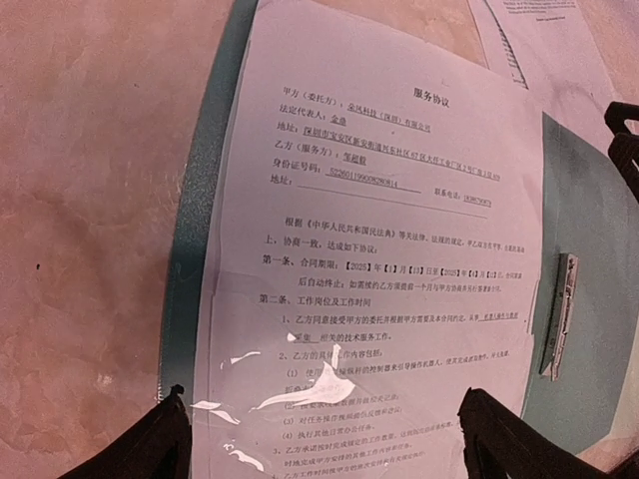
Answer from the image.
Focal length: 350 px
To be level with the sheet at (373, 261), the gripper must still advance 8.9 centimeters.
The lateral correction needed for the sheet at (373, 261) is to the right.
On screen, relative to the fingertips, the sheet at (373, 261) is higher.
